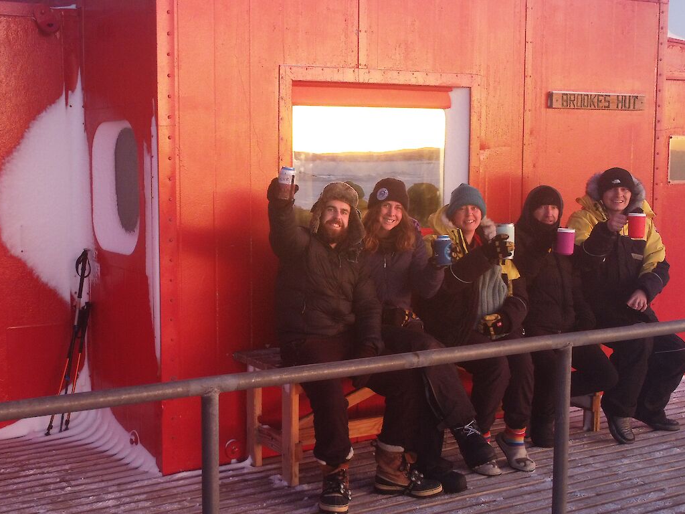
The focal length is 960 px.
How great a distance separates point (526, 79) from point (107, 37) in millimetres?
2355

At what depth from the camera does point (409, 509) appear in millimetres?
4016

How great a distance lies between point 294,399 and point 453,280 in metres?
0.96

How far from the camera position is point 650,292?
520cm

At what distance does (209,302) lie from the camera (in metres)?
4.51

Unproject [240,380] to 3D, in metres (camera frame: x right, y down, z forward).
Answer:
(-0.24, 0.29, 2.23)

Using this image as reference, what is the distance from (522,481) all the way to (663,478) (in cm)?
66

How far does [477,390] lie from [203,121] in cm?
179

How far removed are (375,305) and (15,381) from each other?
2.01m

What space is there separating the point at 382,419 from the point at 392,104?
1615 mm

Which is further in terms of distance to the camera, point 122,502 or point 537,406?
point 537,406

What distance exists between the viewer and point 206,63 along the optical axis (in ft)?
14.3

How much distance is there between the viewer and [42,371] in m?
5.02

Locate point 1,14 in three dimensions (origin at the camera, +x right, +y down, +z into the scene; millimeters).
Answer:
(-1738, -1239, 4734)

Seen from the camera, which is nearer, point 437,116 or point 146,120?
point 146,120

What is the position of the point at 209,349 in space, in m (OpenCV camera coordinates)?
(-0.63, 0.44, 4.53)

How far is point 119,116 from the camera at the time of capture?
457 centimetres

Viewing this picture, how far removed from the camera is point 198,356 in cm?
450

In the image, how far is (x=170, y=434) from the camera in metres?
4.41

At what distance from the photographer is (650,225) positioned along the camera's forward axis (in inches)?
216

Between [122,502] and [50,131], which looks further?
[50,131]
